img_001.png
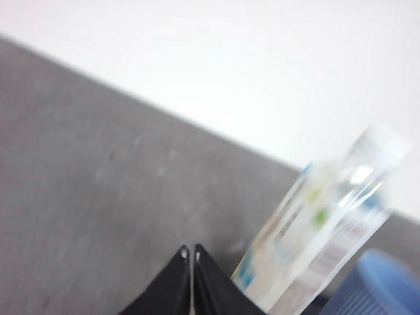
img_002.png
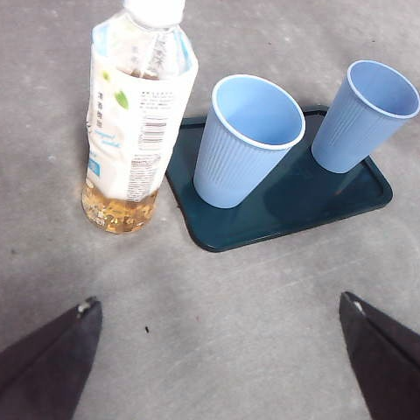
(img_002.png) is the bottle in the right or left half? left
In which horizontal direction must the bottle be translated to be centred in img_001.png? left
